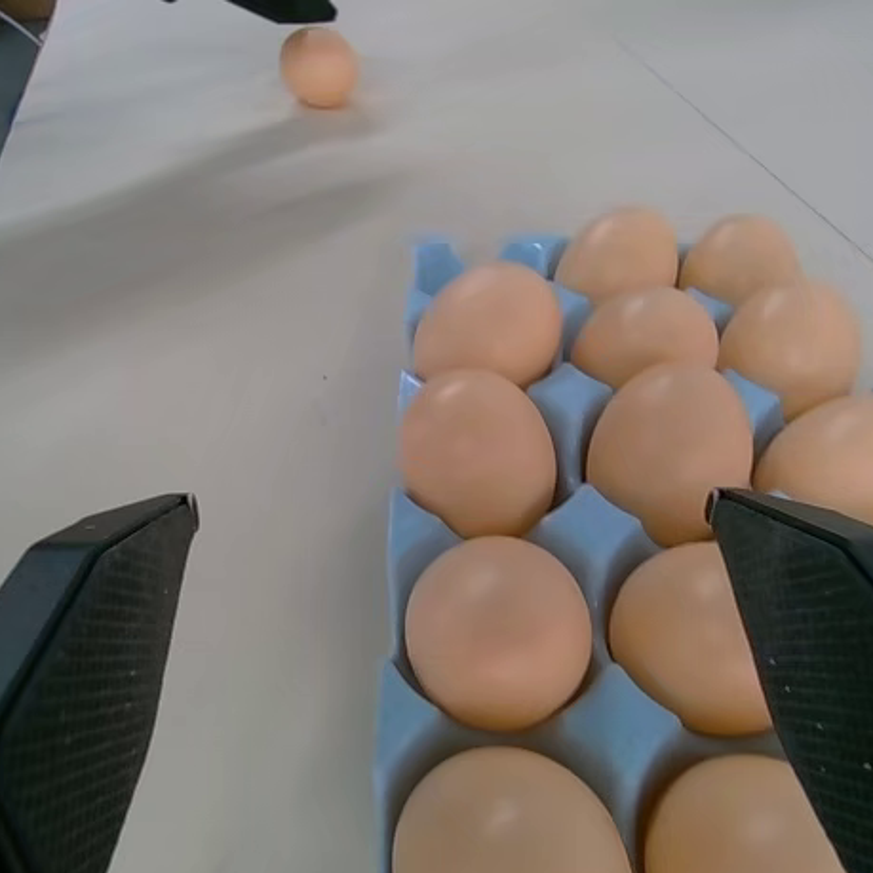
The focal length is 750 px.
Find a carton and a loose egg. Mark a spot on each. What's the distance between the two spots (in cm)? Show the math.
Carton: at (584, 523), depth ~ 17.3 cm
Loose egg: at (318, 63), depth ~ 39.7 cm
Gap in the image plane ~ 24.2 cm
Depth gap = 39.7 - 17.3 = 22.4 cm
Straight-line distance = sqrt(gap in the image plane**2 + depth gap**2) = sqrt(24.2**2 + 22.4**2) = 33.0 cm
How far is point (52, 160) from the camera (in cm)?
38.7
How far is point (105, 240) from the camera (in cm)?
33.1
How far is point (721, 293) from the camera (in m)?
0.25
